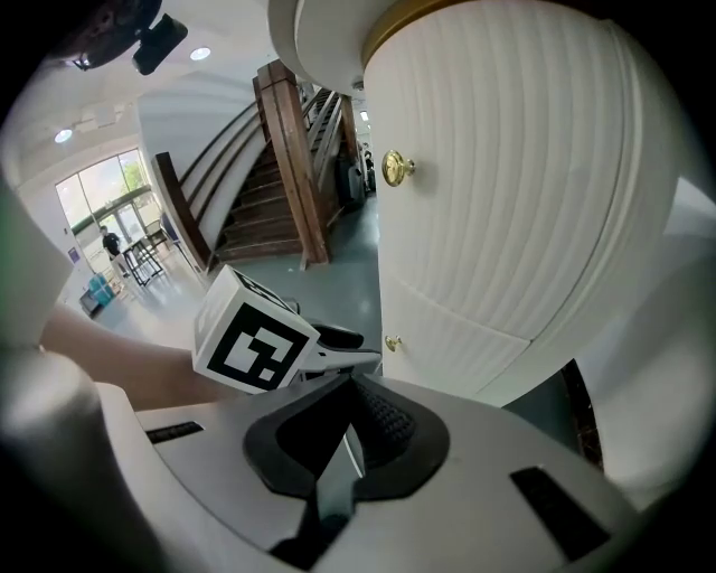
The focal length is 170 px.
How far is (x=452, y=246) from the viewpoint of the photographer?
0.368 feet

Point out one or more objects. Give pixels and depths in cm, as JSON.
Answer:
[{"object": "wooden staircase", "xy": [281, 169], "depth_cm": 76.4}, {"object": "knob", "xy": [394, 169], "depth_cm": 10.3}]

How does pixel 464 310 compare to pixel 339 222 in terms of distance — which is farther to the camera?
pixel 339 222

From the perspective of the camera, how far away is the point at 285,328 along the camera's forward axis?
0.112 meters

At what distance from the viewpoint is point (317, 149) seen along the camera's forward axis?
3.790ft

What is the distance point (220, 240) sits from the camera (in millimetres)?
1474

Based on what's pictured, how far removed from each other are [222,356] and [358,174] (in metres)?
2.537

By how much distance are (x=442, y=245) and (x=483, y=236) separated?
3.2cm

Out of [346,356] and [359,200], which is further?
[359,200]

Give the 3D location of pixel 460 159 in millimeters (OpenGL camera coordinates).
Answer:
(61, 78, -77)

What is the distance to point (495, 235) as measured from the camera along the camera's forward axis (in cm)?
8.5

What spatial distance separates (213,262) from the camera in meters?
1.390

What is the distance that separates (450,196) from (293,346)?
5.97 inches

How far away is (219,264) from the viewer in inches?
56.44

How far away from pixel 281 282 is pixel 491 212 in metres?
1.143

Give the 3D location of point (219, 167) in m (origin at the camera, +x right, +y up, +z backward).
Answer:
(-1.571, 1.393, -1.343)

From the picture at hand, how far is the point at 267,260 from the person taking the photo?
1330mm

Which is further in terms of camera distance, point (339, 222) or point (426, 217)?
point (339, 222)
